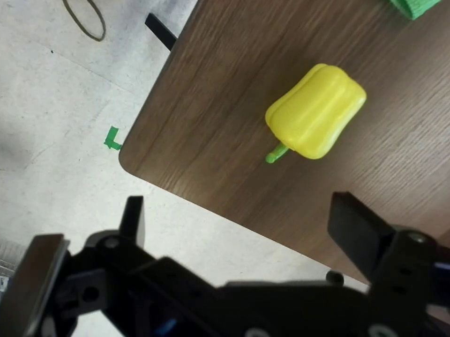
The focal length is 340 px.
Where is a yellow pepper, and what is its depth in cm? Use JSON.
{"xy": [316, 113], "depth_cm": 21.8}
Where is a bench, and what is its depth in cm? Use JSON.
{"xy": [204, 135], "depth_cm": 28.0}
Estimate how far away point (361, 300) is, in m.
0.08
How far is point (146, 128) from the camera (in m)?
0.28
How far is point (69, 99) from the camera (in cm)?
105.9
